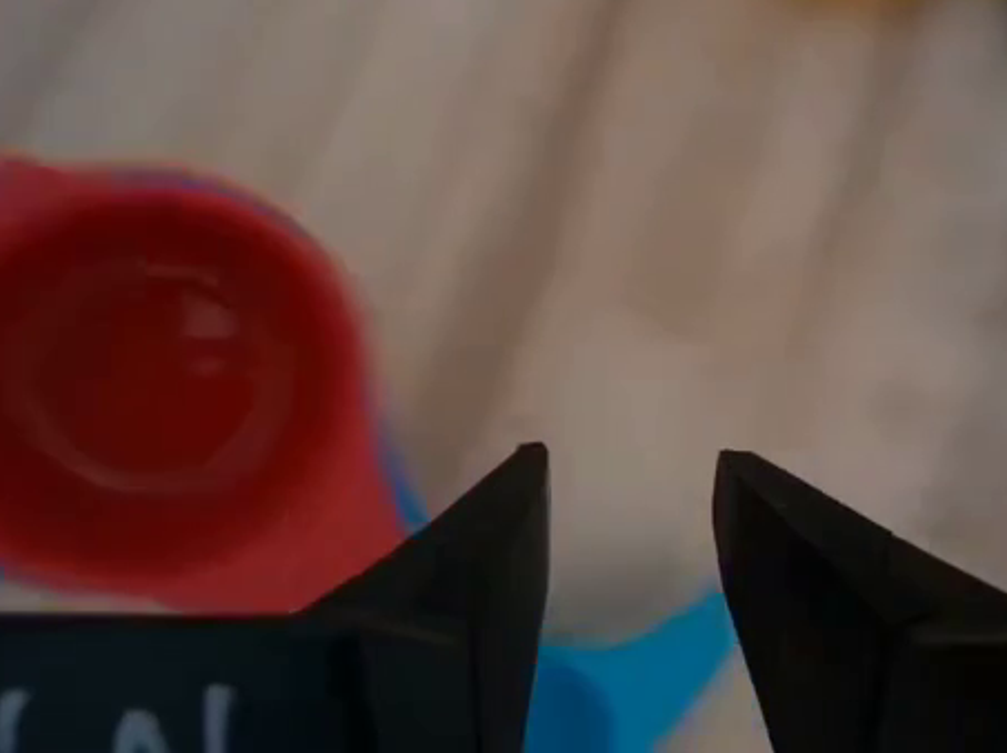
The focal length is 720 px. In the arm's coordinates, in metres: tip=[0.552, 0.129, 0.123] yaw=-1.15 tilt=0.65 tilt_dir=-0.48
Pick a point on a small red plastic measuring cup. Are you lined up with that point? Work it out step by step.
Small red plastic measuring cup: at (141, 434)
Going straight down, the gripper lands at: (395, 435)
Offset right in the picture: about -0.068 m
Offset up in the picture: about 0.005 m
Picture right, in the arm's axes = (cos(yaw), sin(yaw)) = (cos(-1.15), sin(-1.15)) = (0.408, -0.913)
Picture up, in the arm's axes = (-sin(yaw), cos(yaw)) = (0.913, 0.408)
Move = offset right * picture right + offset up * picture up = -0.068 * (0.408, -0.913) + 0.005 * (0.913, 0.408) = (-0.023, 0.064) m
Goal = tip + move = (0.552, 0.129) + (-0.023, 0.064) = (0.529, 0.193) m
Length of the move = sqrt((-0.023)^2 + 0.064^2) = 0.068 m
Lined up (within 0.02 m)? 0.068 >= 0.02, so no
